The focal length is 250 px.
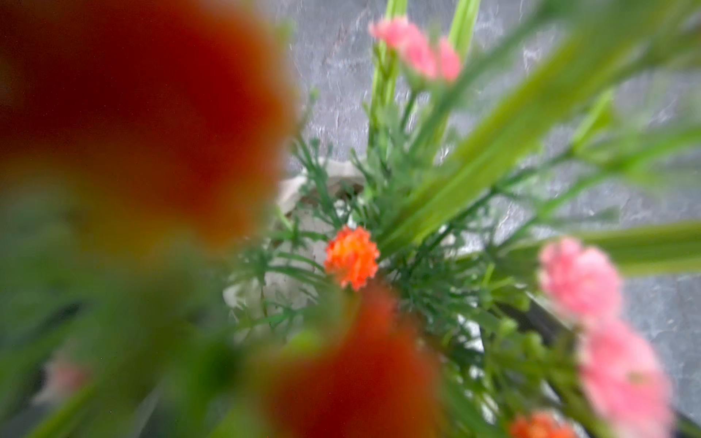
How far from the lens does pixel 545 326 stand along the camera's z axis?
7.1 cm

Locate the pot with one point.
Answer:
(288, 282)
